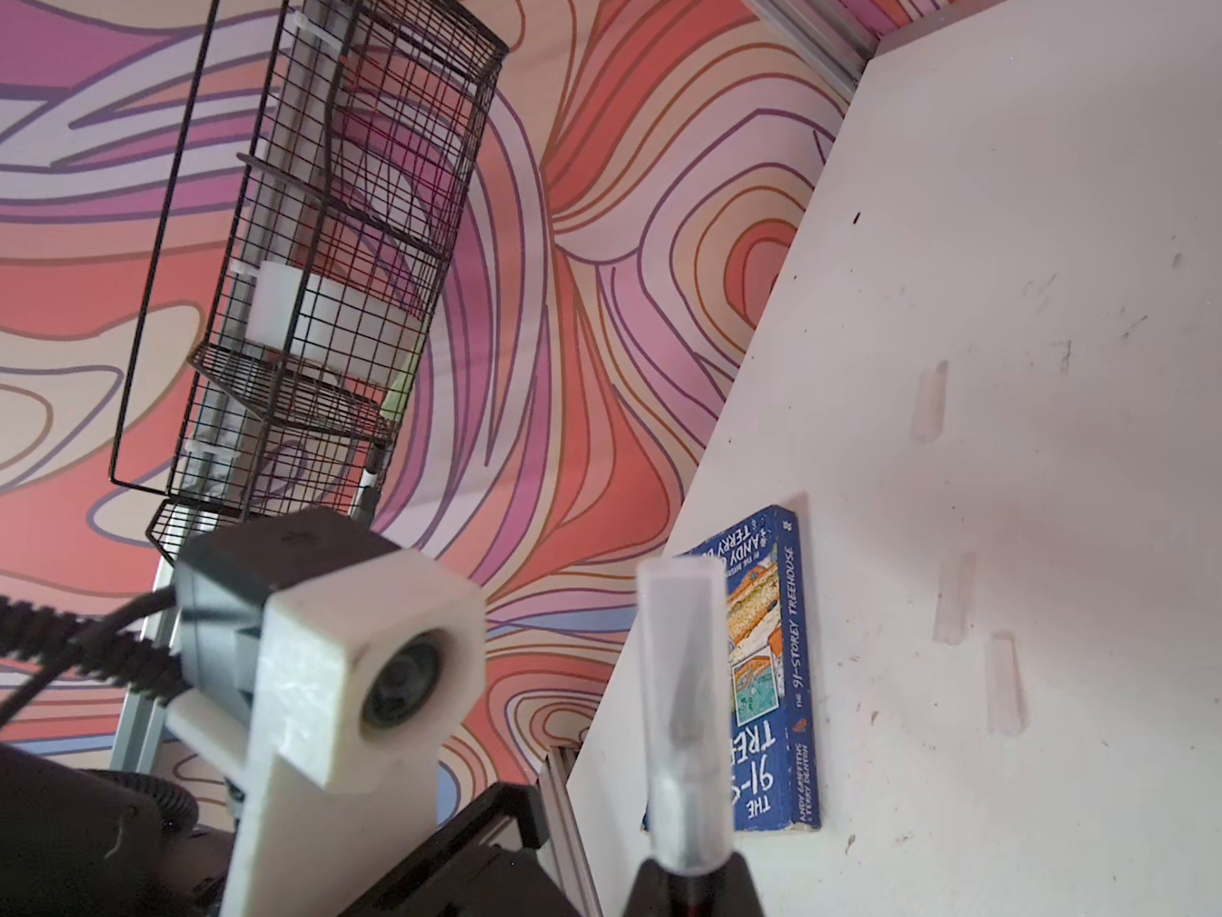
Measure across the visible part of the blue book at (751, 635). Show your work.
Physical size ≈ 19.6 cm
Opposite edges: (743, 521), (766, 831)
Size in pixels = √((766 − 743)² + (831 − 521)²) = 311 px
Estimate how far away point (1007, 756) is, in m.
0.28
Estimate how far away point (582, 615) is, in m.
0.67
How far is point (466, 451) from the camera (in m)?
0.57
